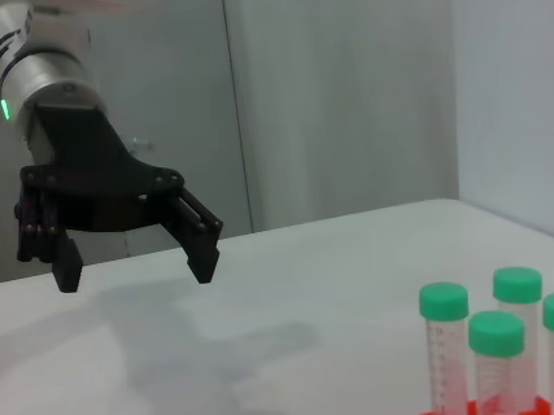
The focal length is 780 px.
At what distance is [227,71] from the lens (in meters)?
2.08

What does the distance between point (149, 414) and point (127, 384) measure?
5.0 cm

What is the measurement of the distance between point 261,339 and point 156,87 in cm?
151.3

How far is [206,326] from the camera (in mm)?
669

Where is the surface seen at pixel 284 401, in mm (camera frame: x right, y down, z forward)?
(5, 132, 539)

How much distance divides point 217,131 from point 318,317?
149.4cm

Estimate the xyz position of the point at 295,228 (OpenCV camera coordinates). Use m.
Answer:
(0.021, 0.025, 0.910)

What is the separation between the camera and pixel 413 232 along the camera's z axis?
33.78 inches

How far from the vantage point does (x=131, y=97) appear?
2049mm

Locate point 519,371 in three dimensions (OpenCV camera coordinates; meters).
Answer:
(0.103, 0.070, 0.342)

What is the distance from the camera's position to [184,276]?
2.575 feet

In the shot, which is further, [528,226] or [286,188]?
[286,188]

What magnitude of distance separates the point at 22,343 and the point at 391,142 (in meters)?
0.82

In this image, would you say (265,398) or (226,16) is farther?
(226,16)

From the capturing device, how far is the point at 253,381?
57.0 cm

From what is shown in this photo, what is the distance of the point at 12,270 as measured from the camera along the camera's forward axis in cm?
205.6

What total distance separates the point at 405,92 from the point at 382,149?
0.463 ft

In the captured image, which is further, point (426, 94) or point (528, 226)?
point (426, 94)

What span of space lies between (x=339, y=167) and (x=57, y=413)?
3.514ft

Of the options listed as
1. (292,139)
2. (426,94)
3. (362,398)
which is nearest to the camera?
(362,398)

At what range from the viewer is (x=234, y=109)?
211.2 centimetres

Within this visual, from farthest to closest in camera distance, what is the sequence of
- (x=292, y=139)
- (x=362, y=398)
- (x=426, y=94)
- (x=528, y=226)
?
(x=292, y=139), (x=426, y=94), (x=528, y=226), (x=362, y=398)

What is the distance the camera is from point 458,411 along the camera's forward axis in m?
0.35
